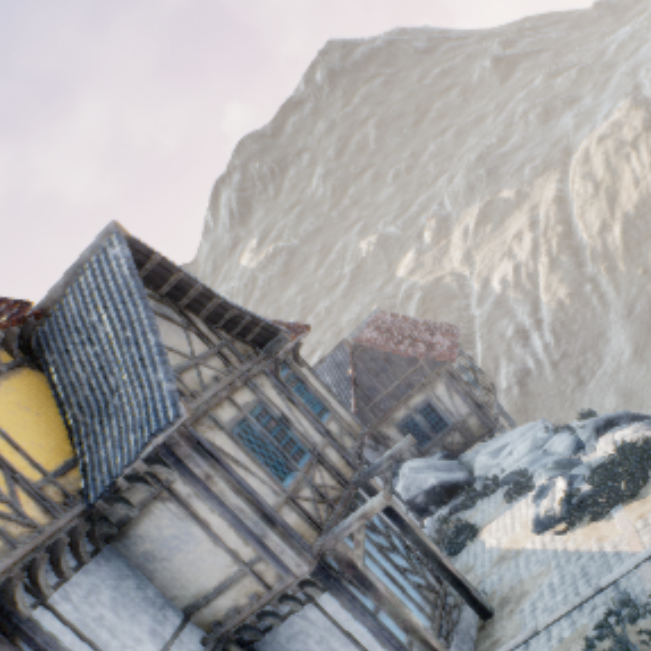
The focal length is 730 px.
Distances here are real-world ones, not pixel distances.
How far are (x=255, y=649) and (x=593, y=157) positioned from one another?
58.6m

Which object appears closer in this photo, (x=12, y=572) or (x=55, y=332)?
(x=12, y=572)

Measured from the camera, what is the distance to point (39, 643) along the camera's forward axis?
9568 mm

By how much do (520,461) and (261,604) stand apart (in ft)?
35.1

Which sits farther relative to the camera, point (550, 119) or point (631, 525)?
point (550, 119)

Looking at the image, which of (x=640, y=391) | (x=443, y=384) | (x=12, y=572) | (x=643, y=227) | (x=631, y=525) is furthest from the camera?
(x=643, y=227)

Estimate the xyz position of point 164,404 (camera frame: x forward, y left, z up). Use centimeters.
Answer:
(1092, 225, -122)

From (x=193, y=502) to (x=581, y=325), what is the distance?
4435 cm

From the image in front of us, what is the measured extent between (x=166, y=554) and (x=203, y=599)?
3.13ft

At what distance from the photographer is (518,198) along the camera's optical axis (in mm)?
71341

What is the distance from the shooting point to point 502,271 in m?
63.3

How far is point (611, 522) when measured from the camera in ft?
44.7

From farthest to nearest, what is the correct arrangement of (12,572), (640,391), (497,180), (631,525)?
(497,180) → (640,391) → (631,525) → (12,572)

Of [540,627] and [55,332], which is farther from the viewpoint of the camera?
[55,332]

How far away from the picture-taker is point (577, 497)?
15281mm

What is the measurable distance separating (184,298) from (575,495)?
904cm

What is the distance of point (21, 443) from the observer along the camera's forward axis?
1144 cm

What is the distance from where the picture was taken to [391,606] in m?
11.6

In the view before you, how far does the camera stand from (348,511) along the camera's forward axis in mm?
13732

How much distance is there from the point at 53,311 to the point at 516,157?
71990mm

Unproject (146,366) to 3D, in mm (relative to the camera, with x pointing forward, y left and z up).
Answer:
(11614, 2616, -717)

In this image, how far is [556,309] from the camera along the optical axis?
53.2m

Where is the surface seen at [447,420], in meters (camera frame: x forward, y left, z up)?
(26.88, -4.63, -3.60)
